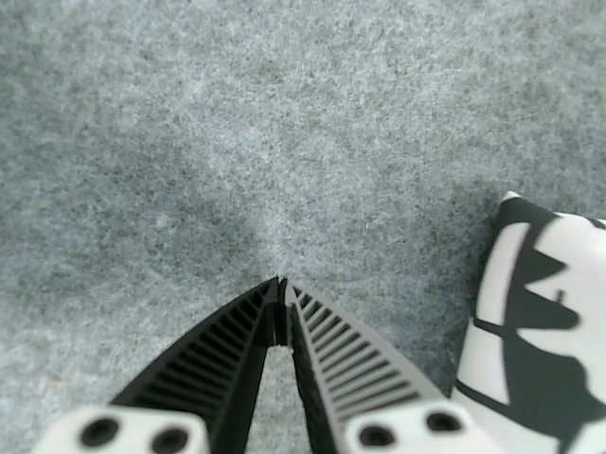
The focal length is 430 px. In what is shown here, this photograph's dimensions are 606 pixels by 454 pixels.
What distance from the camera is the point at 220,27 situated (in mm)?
122

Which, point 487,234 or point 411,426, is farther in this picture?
point 487,234

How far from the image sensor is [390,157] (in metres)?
0.130

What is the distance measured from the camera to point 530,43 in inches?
5.15

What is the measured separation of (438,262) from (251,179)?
63 mm

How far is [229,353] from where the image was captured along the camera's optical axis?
0.315 feet

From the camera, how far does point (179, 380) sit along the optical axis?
3.37 inches

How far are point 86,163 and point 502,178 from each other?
0.123 m

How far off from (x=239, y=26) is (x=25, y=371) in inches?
4.61

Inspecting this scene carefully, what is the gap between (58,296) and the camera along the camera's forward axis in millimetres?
124

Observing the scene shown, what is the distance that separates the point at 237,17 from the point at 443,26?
6.1 cm

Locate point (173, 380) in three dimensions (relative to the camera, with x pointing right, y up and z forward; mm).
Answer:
(-24, -31, 86)

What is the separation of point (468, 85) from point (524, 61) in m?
0.019

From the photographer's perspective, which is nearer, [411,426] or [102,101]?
[411,426]

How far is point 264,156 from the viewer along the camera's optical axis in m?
0.126

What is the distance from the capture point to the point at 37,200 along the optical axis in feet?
0.400

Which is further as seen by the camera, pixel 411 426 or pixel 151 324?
pixel 151 324

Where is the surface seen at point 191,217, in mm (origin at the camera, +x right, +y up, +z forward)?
(-30, 2, 125)

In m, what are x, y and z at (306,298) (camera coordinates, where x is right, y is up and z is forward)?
(0.003, -0.020, 0.115)

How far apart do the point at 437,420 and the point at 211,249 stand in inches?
3.01

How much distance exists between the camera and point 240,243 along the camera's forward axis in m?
0.127
